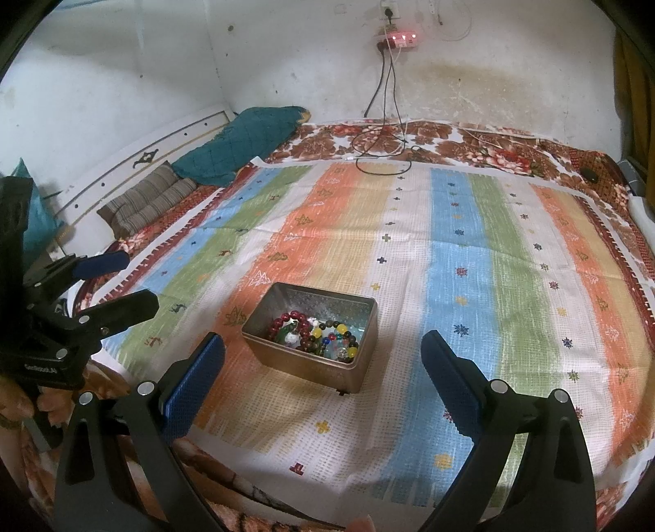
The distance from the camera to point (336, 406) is 10.0 in.
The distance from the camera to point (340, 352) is 12.1 in.
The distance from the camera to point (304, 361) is 10.1 in.
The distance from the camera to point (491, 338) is 11.1 in.
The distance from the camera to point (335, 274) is 16.9 in.
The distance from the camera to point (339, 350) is 12.2 in.
